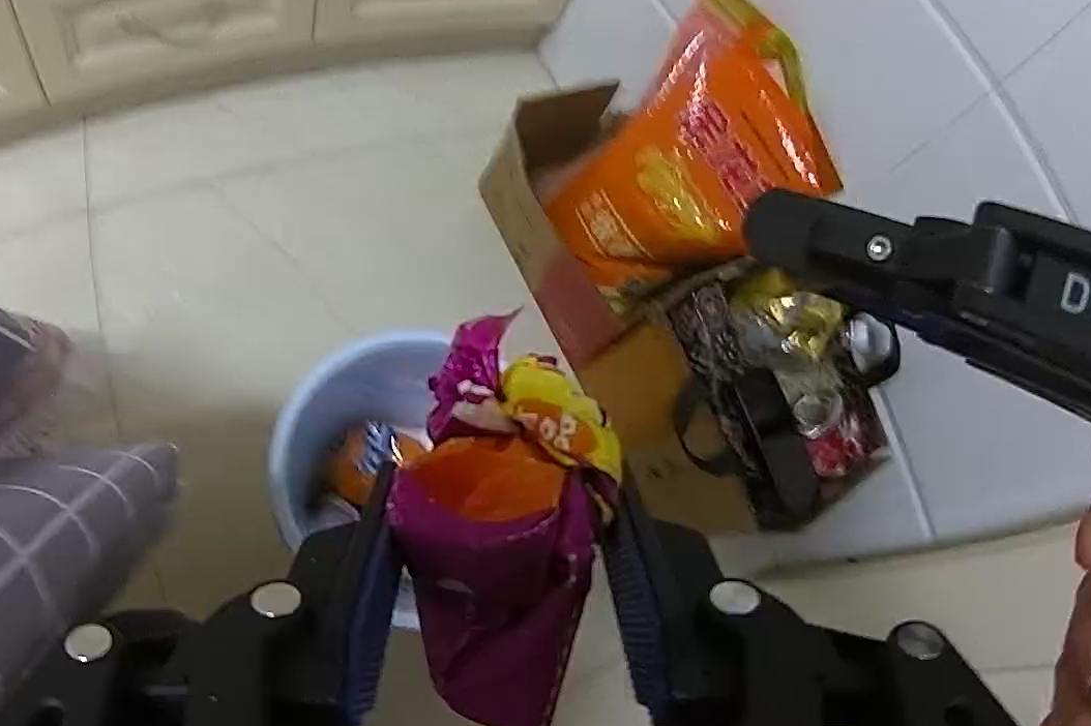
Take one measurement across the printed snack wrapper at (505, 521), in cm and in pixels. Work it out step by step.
Actual size ≈ 3.5 cm
Endpoints: (391, 489), (593, 547)
Size in the image = sqrt((593 - 391)^2 + (547 - 489)^2) = 210 px
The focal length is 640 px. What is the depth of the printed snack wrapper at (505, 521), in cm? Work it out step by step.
Depth = focal length * actual size / size in the image = 640 * 3.5 / 210 = 10.7 cm
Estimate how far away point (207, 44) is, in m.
0.760
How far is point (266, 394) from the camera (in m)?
0.740
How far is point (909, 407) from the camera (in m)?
0.598
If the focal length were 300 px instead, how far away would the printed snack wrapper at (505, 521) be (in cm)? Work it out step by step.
Depth = focal length * actual size / size in the image = 300 * 3.5 / 210 = 5.0 cm
